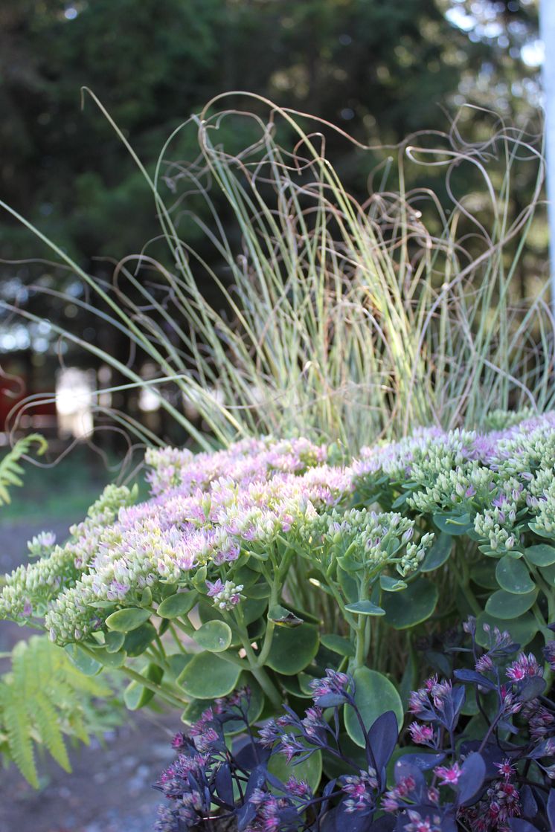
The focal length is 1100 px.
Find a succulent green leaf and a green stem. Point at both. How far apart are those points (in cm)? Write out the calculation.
Succulent green leaf: at (371, 702), depth ≈ 80.2 cm
Green stem: at (155, 688), depth ≈ 87.4 cm
Difference across the image ≈ 16.5 cm
Depth difference = 87.4 - 80.2 = 7.2 cm
Straight-line distance = √(difference across the image² + depth difference²) = √(16.5² + 7.2²) = 18.0 cm
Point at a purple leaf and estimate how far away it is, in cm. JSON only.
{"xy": [383, 739], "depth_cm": 74.2}
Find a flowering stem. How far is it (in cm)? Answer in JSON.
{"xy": [259, 659], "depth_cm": 82.9}
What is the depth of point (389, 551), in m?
0.78
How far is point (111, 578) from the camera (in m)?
0.80
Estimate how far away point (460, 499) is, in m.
0.80
